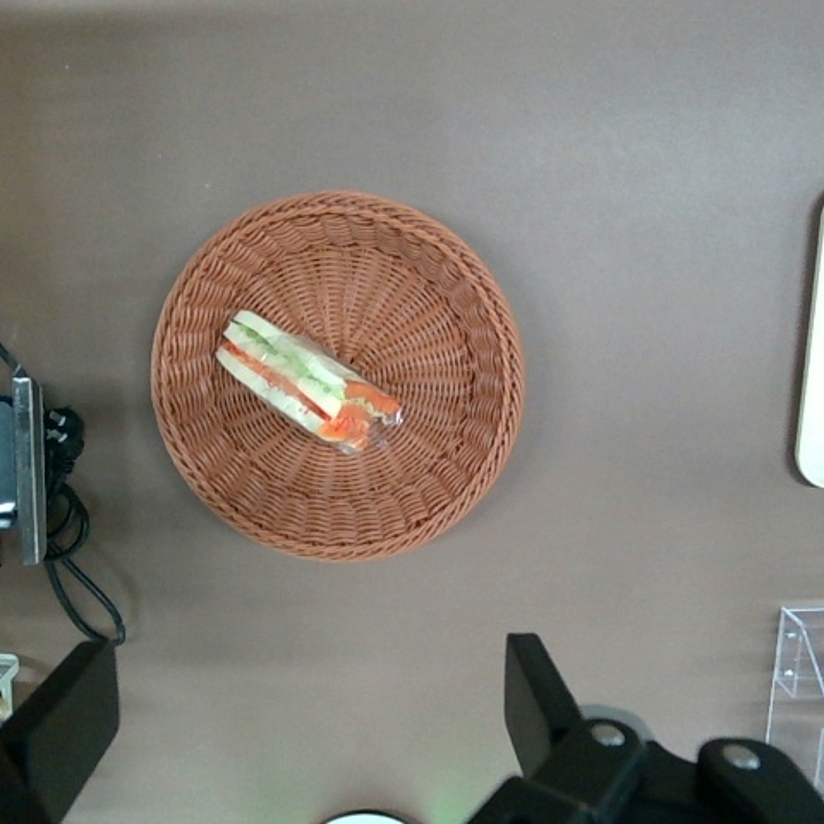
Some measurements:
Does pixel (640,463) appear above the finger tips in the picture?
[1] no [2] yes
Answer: [2]
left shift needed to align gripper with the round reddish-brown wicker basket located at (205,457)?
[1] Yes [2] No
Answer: [1]
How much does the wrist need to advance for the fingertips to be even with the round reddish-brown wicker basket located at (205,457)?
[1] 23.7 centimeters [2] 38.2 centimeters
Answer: [2]
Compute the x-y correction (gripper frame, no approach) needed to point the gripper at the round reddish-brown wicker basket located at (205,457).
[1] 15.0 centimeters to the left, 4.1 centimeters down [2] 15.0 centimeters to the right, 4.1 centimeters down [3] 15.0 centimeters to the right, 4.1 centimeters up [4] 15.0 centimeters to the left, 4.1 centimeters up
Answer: [1]
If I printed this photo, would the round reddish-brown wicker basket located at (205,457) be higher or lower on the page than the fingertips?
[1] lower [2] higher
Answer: [2]
